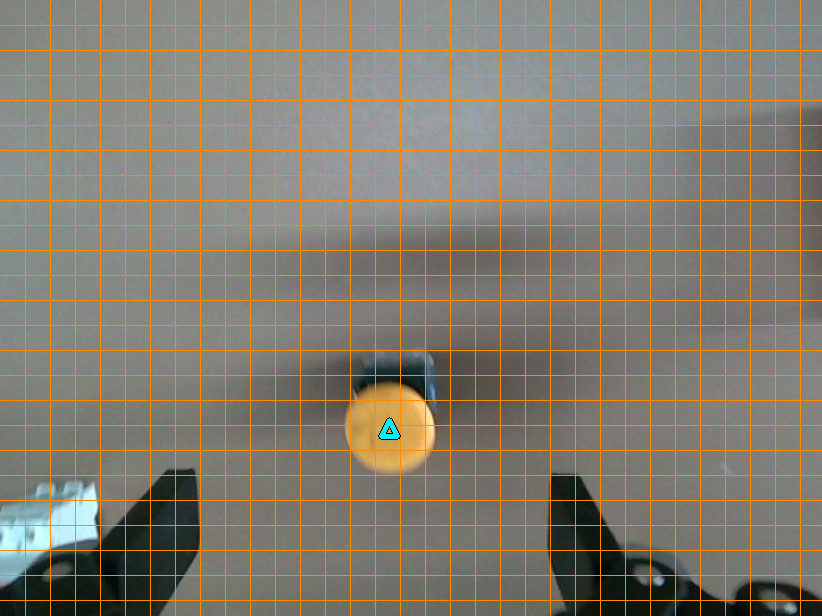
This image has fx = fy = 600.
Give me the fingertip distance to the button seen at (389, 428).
9.7 centimeters

